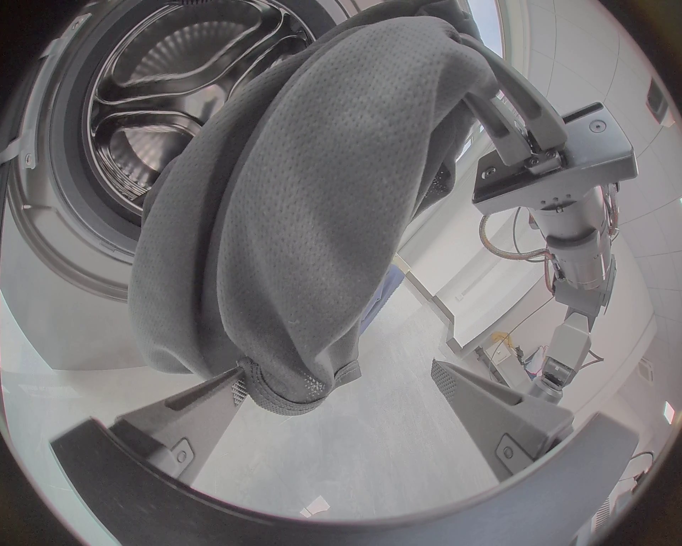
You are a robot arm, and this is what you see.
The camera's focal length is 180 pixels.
The actual distance between pixel (488, 257) and pixel (446, 348) is close to 50.2 inches.
Of pixel (498, 188) and pixel (443, 426), the one in front from the camera's view is pixel (498, 188).
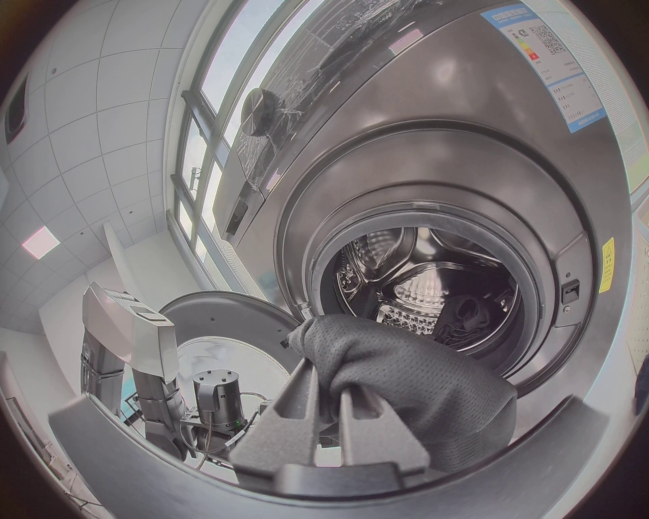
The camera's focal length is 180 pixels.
The actual distance between the washing machine at pixel (433, 155) and the round door at pixel (224, 331) is close to 15.5 inches.
Of the washing machine at pixel (433, 155) and the round door at pixel (224, 331), the one in front from the camera's view is the washing machine.
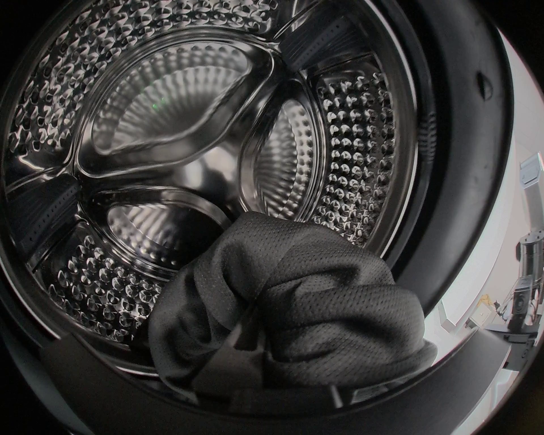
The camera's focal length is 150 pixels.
The actual distance between the dimpled steel drum at pixel (170, 113) and pixel (165, 159) is close to 2.8 inches.
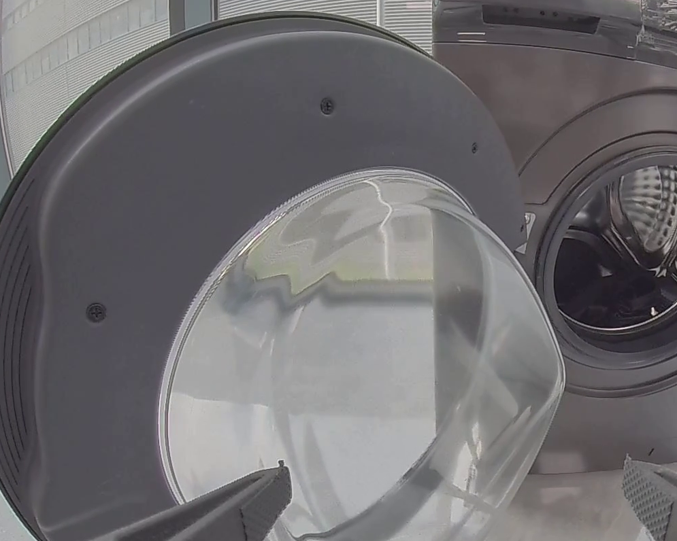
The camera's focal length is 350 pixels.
The actual distance between pixel (392, 139) and pixel (475, 7) is close to 8.8 inches.
